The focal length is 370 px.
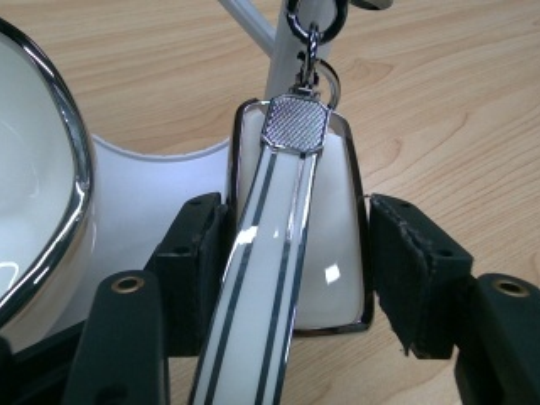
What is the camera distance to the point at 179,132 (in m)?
0.212

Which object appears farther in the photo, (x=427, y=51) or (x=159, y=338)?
(x=427, y=51)

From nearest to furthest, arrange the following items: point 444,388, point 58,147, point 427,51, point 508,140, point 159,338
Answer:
point 159,338, point 58,147, point 444,388, point 508,140, point 427,51

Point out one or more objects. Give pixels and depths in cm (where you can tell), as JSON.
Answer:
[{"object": "white tag", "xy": [323, 228], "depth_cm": 9.9}, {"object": "white strap", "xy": [265, 253], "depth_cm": 7.9}, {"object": "clasp", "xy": [311, 51]}]

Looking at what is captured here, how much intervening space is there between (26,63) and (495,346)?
138 mm

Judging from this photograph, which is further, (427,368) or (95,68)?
(95,68)

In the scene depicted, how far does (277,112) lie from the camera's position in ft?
0.348

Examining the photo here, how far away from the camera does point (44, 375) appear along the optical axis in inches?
2.40

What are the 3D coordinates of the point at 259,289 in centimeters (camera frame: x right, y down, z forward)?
(-0.2, 1.8, 7.4)

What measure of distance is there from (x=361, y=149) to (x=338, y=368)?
127 millimetres

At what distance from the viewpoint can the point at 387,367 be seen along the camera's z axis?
0.158 m

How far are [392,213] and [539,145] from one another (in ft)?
0.721

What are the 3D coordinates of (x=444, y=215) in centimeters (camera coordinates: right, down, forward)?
(9.7, 0.7, 20.6)

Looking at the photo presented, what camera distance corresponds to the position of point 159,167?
182mm

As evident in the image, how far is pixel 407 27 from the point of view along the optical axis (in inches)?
12.12

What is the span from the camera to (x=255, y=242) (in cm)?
8.1

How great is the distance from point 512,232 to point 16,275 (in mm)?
245

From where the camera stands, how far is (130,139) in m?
0.204
